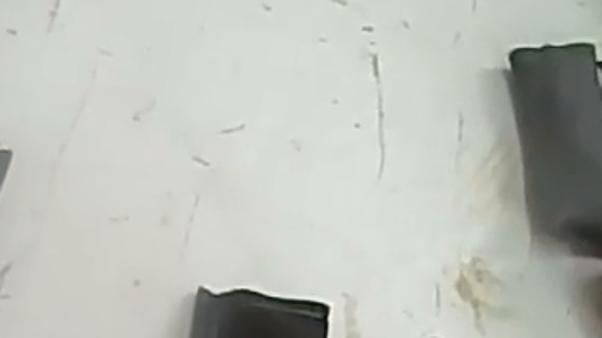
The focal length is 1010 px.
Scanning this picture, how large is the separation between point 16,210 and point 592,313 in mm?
243

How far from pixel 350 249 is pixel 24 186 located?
14.5 centimetres

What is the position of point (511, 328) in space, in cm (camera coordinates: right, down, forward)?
(8.3, 6.3, 40.7)

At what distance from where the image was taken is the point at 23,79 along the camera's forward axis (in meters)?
0.476

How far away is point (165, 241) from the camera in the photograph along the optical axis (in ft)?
1.398

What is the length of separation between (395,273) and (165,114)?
13.1 cm

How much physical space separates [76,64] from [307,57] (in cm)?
11.2

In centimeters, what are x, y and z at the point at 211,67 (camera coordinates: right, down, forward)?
(-4.3, -4.9, 48.2)

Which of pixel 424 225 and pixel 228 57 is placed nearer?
pixel 424 225

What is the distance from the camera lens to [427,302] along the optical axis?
1.357ft

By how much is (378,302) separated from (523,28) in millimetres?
174

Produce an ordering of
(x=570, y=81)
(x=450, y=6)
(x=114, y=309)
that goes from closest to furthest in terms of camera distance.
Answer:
1. (x=114, y=309)
2. (x=570, y=81)
3. (x=450, y=6)

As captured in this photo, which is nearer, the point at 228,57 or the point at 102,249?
the point at 102,249

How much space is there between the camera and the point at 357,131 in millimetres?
464

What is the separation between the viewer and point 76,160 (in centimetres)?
44.9

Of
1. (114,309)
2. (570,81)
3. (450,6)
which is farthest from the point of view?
(450,6)

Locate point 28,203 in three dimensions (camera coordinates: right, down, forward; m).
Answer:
(-0.118, 0.015, 0.436)

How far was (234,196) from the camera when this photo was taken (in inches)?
17.32

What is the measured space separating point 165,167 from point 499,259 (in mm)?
150

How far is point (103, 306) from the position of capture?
1.337ft

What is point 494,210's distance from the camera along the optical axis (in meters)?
0.440

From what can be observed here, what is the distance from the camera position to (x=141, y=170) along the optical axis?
1.468 feet

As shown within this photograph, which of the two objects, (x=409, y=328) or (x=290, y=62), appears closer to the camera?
(x=409, y=328)
